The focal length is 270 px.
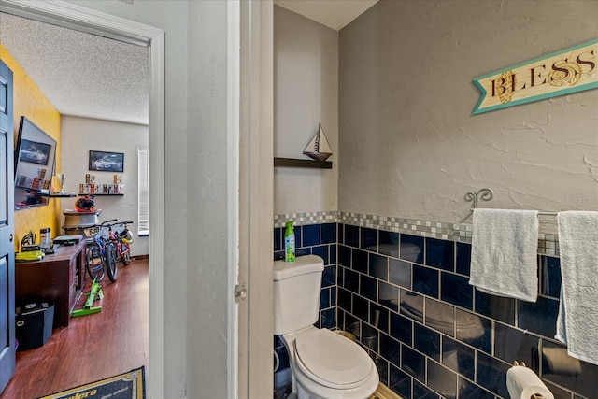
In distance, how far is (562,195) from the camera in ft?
3.33

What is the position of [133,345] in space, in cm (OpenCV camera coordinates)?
(-142, 125, 232)

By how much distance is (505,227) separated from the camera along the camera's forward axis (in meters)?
1.09

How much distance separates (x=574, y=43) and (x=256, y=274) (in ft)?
4.56

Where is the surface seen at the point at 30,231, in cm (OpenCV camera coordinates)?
(-279, 33, 281)

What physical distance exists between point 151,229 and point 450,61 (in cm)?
174

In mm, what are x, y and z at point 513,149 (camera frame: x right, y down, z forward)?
(903, -212, 1141)

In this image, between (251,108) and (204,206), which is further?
(204,206)

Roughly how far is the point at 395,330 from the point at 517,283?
30.2 inches

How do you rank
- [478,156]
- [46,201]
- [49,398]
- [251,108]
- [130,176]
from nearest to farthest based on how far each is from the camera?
[251,108] → [478,156] → [49,398] → [46,201] → [130,176]

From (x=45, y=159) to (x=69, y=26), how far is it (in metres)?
2.65

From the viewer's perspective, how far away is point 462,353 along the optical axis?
1289 mm

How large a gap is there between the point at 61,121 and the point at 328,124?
183 inches

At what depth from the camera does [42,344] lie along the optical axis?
2.28 metres

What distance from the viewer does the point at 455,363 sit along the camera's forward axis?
1.32 metres

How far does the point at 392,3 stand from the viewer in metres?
1.63

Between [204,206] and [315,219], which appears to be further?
[315,219]

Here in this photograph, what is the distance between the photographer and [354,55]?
1.88m

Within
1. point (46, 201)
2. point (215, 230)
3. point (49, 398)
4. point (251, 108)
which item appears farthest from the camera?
point (46, 201)

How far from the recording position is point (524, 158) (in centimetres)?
111

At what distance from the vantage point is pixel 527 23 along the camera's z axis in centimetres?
110

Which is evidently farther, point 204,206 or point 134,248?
point 134,248

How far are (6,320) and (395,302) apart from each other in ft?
8.13
